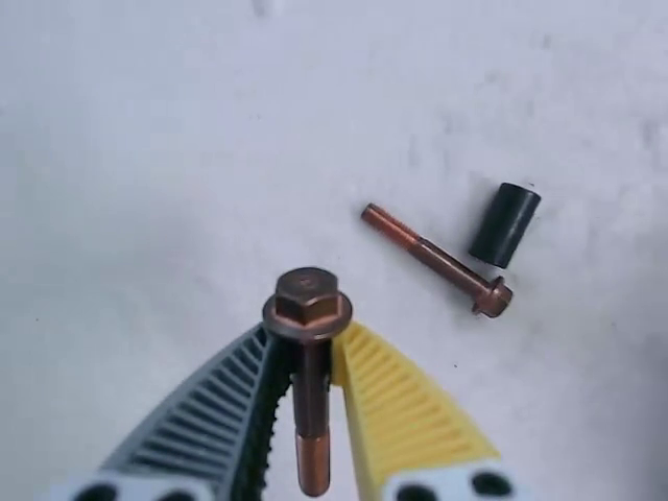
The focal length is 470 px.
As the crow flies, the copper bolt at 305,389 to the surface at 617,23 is 20 centimetres.
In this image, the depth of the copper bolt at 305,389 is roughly 12 centimetres.
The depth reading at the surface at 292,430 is 23 centimetres.
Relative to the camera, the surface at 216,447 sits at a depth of 8 centimetres.
